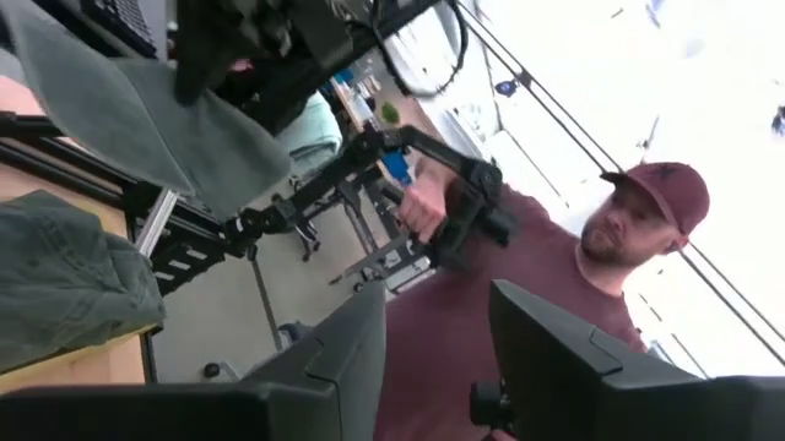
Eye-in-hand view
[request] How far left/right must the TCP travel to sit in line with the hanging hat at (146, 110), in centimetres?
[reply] Left 19.3 cm
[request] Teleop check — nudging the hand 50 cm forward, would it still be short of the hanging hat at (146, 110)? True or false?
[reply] False
